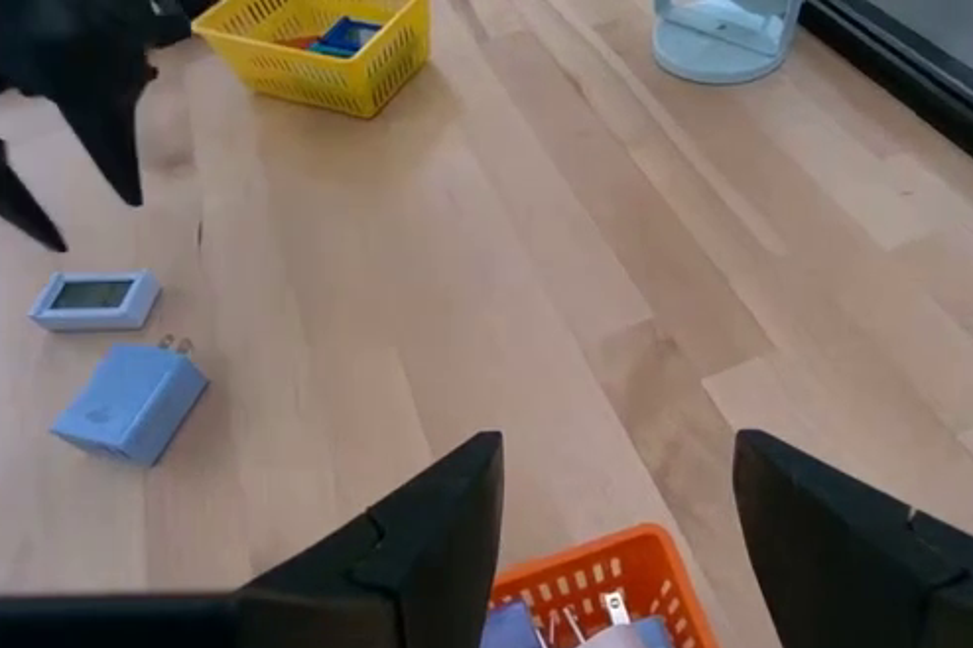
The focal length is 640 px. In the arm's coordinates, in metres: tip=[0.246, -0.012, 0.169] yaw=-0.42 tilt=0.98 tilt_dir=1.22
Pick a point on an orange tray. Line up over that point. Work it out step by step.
Orange tray: at (609, 562)
Spot straight below the gripper: (637, 630)
Offset right in the picture ~ -0.008 m
Offset up in the picture ~ 0.026 m
Picture right, in the arm's axes = (cos(yaw), sin(yaw)) = (cos(-0.42), sin(-0.42)) = (0.913, -0.408)
Picture up, in the arm's axes = (-sin(yaw), cos(yaw)) = (0.408, 0.913)
Move = offset right * picture right + offset up * picture up = -0.008 * (0.913, -0.408) + 0.026 * (0.408, 0.913) = (0.003, 0.027) m
Goal = tip + move = (0.246, -0.012) + (0.003, 0.027) = (0.249, 0.015) m
Distance to move = sqrt(0.003**2 + 0.027**2) = 0.027 m
Lined up already (within 0.02 m)? 0.027 >= 0.02, so no
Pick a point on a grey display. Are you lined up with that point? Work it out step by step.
Grey display: at (99, 298)
Spot straight below the gripper: (637, 630)
Offset right in the picture ~ -0.312 m
Offset up in the picture ~ 0.198 m
Picture right, in the arm's axes = (cos(yaw), sin(yaw)) = (cos(-0.42), sin(-0.42)) = (0.913, -0.408)
Picture up, in the arm's axes = (-sin(yaw), cos(yaw)) = (0.408, 0.913)
Move = offset right * picture right + offset up * picture up = -0.312 * (0.913, -0.408) + 0.198 * (0.408, 0.913) = (-0.204, 0.308) m
Goal = tip + move = (0.246, -0.012) + (-0.204, 0.308) = (0.042, 0.296) m
Distance to move = sqrt((-0.204)**2 + 0.308**2) = 0.369 m
Lined up (within 0.02 m)? 0.369 >= 0.02, so no
